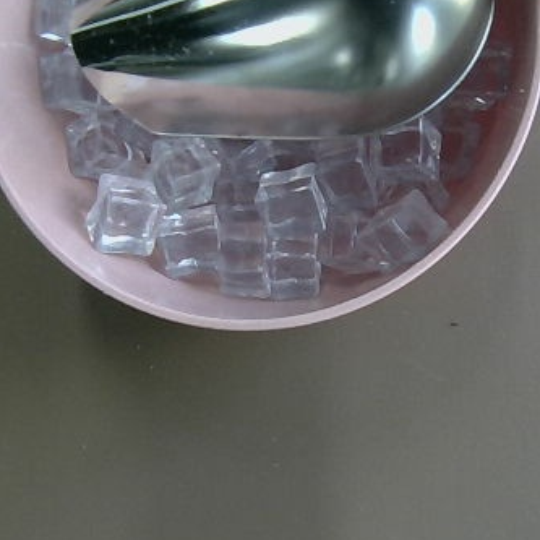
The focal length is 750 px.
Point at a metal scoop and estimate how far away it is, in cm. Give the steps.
Position in the image: (279, 59)
Edge pixels: (78, 58), (475, 58)
Apparent size = 475 - 78 = 397 px
Real size: about 14.5 cm
Distance from the camera = focal length * real size / apparent size = 750 * 14.5 / 397 = 27.4 cm
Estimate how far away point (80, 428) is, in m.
0.36
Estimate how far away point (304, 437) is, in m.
0.35
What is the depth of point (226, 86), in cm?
26.8
